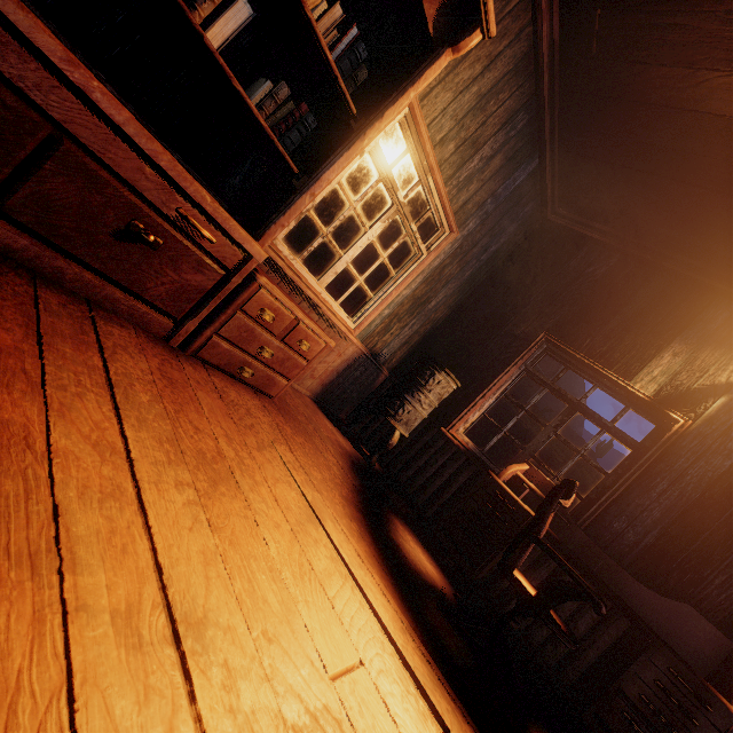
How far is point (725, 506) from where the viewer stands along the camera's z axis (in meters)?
3.05

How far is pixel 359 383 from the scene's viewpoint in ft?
15.2

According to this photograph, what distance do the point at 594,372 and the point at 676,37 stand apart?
2.72 meters

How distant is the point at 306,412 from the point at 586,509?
2.76 m

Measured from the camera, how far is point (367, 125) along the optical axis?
2.19 meters

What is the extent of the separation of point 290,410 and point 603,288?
3770mm

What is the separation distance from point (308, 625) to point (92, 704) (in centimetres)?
71

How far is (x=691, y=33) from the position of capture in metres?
2.53

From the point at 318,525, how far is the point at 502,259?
170 inches

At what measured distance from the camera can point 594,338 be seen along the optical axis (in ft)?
13.2

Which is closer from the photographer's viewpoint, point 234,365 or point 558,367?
point 234,365

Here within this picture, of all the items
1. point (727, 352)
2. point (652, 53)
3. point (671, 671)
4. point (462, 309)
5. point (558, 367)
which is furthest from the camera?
point (558, 367)

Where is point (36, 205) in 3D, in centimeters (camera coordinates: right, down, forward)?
(-137, -67, 152)

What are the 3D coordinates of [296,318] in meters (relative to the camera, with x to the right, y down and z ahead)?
(-0.51, -0.34, 2.63)

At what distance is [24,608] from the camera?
68 cm

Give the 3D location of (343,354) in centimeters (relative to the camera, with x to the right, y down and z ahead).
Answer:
(-26, -14, 412)

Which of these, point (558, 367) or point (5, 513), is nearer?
point (5, 513)

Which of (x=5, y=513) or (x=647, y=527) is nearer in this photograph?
(x=5, y=513)

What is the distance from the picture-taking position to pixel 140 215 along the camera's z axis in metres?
1.75

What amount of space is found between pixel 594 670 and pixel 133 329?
4088mm

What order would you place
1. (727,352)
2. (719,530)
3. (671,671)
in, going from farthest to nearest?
(727,352) → (719,530) → (671,671)

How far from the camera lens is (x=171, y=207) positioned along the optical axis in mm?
1812

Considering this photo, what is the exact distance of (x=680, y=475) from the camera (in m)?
3.25
